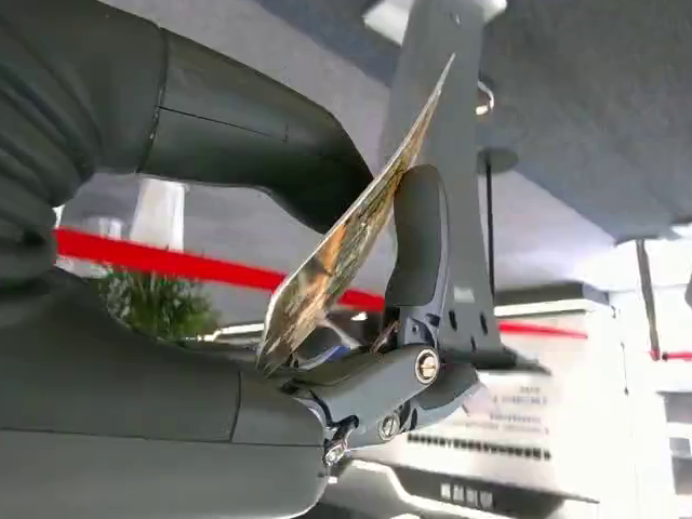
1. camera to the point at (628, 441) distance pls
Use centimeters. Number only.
485.0
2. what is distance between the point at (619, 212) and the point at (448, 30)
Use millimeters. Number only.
2281
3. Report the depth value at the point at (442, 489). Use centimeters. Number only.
548.7
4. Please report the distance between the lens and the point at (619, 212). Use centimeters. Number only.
292.2
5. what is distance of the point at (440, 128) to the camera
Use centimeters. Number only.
117.1
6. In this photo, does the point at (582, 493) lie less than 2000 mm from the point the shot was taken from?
No
